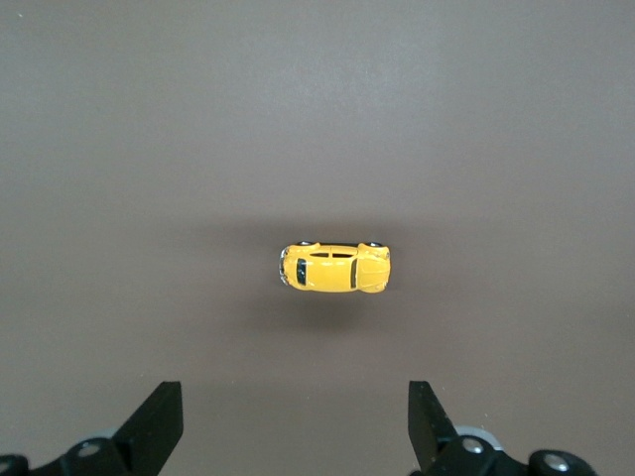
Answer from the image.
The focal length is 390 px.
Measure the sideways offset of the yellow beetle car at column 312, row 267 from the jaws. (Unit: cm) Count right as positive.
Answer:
0.2
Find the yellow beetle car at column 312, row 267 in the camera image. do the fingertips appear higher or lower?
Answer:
lower
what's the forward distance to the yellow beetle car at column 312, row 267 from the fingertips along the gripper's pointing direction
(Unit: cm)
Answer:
20.3
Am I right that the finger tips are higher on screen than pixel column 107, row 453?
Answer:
yes
